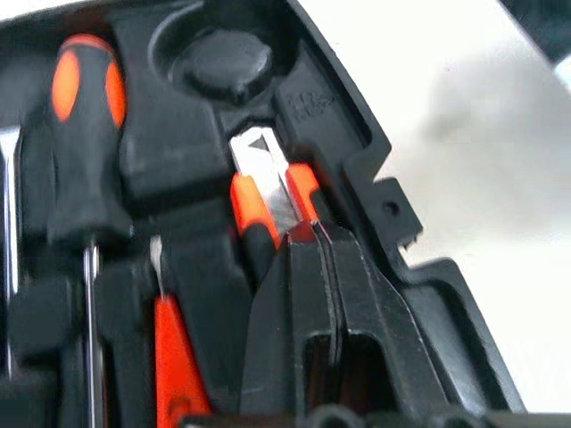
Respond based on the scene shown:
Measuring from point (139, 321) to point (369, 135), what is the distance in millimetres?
87

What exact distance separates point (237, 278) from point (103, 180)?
0.052 metres

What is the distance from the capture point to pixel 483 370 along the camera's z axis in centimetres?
8.6

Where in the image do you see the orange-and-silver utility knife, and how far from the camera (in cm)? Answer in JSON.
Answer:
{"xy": [267, 183], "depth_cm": 11.4}

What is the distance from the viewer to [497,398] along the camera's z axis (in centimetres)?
8.3

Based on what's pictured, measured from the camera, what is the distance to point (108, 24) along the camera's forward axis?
135 mm

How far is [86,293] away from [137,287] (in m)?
0.015

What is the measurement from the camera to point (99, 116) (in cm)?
11.5

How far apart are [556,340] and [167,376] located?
122mm

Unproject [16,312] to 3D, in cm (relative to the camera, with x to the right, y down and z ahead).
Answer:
(-7.3, 2.7, 9.6)

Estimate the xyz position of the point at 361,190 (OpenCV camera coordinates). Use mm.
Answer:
(23, -7, 103)

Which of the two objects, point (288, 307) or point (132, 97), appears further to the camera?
point (132, 97)

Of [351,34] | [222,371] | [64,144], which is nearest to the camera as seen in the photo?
[222,371]

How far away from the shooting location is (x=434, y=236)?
13.0 centimetres

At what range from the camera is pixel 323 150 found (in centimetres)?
11.4

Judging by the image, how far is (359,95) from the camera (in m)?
0.118

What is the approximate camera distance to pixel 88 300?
0.323 feet

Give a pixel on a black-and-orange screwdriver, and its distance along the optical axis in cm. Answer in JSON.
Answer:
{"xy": [83, 134], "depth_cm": 11.2}

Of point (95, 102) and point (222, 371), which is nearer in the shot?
point (222, 371)
